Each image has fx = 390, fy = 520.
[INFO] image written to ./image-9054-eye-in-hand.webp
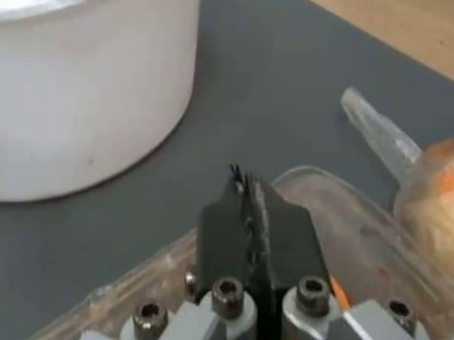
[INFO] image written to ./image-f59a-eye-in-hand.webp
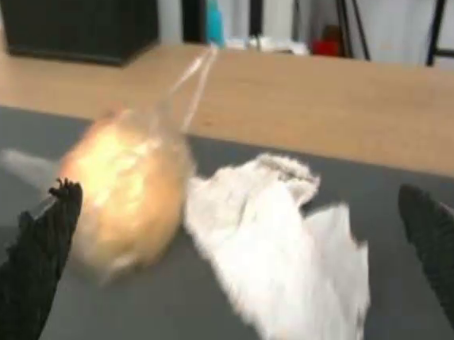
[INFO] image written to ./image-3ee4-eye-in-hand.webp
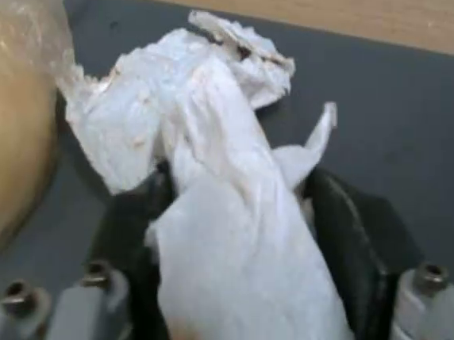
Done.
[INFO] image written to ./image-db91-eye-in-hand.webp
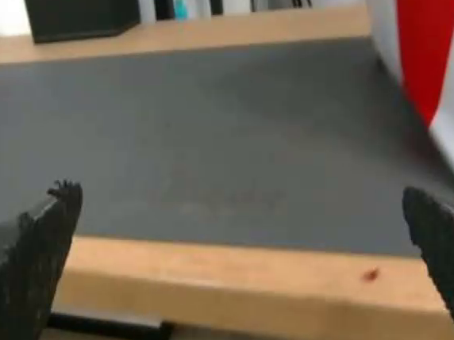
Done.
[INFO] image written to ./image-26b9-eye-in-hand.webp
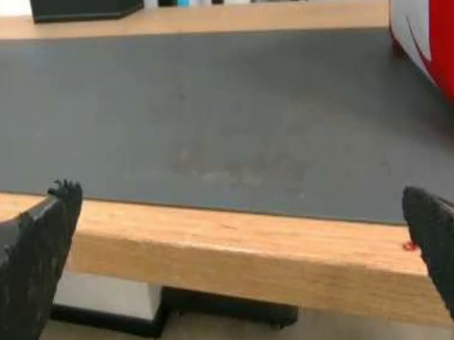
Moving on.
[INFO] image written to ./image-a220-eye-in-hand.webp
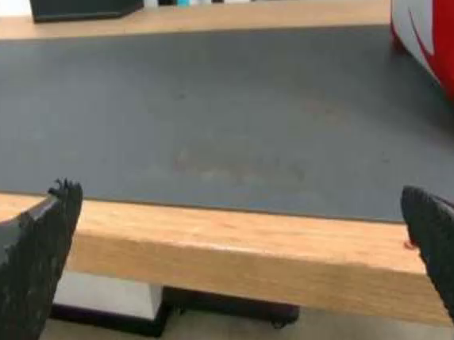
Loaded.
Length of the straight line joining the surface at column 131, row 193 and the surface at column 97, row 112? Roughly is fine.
6 in.
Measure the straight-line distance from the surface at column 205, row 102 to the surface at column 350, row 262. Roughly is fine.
8 in.
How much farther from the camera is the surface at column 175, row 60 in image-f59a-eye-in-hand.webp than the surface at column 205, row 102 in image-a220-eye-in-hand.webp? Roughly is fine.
7 in.
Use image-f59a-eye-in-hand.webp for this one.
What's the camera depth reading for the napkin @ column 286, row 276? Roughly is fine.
8 in.
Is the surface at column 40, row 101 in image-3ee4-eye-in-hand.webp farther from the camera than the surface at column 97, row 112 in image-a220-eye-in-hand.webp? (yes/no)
No.
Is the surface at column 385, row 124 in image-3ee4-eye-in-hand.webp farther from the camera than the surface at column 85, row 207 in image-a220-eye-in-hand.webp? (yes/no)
No.
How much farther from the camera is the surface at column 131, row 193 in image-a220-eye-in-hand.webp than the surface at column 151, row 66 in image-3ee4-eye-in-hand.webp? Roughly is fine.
4 in.
